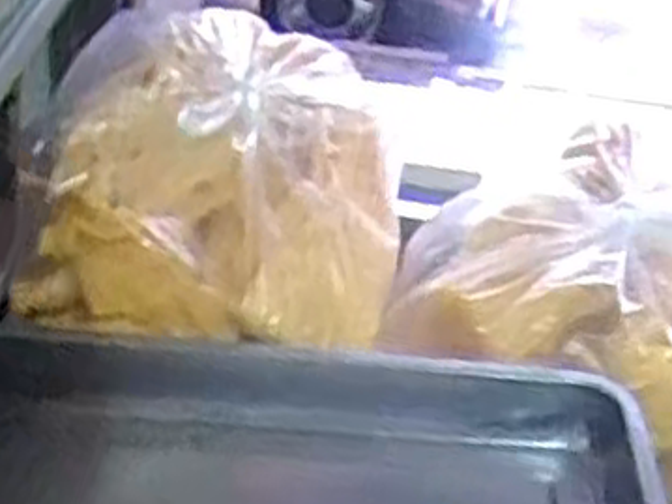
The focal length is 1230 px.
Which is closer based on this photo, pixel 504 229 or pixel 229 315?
pixel 229 315

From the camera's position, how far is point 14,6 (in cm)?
73.7

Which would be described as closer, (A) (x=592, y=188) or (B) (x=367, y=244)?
(B) (x=367, y=244)

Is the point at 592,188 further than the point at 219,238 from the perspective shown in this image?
Yes

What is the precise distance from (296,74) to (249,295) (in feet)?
0.679

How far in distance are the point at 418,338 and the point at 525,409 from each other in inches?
5.11

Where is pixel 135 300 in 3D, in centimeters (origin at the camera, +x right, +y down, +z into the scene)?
(-13.3, 3.3, 82.4)

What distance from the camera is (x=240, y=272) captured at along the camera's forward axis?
2.766ft

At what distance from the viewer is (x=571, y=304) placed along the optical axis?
2.900 ft

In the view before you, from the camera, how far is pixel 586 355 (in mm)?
847

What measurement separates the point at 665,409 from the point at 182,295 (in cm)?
34.2

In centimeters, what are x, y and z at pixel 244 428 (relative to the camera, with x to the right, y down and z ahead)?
(-6.0, 11.5, 80.0)

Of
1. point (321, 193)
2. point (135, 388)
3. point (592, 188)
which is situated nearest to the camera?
point (135, 388)

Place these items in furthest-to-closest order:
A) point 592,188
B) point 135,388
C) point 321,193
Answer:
point 592,188 → point 321,193 → point 135,388

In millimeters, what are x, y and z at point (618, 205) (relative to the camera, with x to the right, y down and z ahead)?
(219, -36, 954)

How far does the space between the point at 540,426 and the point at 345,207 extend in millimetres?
211

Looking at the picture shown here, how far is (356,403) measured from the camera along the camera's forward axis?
81.2cm

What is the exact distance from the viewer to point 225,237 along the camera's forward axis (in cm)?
88.8

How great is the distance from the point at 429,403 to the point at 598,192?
28.1 cm

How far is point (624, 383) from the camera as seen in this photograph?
834 mm

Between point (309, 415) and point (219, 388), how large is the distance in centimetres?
6.1

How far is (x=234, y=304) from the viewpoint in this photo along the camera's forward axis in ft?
2.716

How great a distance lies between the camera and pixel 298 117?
35.62 inches
